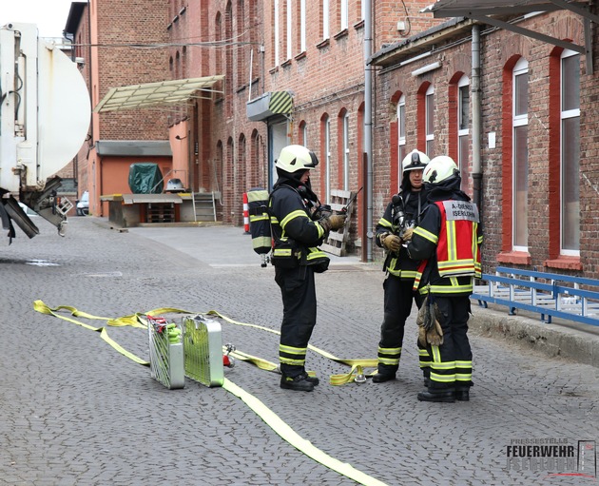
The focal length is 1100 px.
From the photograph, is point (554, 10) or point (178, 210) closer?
point (554, 10)

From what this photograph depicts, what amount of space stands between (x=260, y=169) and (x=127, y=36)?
23.0m

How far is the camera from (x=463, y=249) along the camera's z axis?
8.12 meters

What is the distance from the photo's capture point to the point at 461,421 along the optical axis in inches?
291

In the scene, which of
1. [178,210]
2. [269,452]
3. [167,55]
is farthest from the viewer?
[167,55]

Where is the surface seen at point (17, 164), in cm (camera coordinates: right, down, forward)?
(-503, -141, 1962)

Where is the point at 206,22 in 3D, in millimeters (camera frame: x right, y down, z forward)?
(-3659, -8706, 43406)

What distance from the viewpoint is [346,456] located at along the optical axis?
6.39 meters

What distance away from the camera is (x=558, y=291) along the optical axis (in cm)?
1084

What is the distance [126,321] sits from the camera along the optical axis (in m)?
12.3

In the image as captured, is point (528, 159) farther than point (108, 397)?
Yes

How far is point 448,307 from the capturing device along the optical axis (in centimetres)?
811

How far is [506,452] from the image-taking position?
649 cm

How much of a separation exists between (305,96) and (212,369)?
2003cm

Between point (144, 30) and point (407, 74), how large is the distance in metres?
37.1

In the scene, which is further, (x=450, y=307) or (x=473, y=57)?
(x=473, y=57)

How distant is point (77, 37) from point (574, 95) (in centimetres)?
6245

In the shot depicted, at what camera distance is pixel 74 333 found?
11.7 meters

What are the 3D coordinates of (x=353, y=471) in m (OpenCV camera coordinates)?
(0.29, 1.24, 5.98)

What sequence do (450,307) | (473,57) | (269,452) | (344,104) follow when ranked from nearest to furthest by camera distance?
(269,452) < (450,307) < (473,57) < (344,104)

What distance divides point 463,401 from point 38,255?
16.8m

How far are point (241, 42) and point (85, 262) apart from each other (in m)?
15.3

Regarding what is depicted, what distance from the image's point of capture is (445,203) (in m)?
8.12
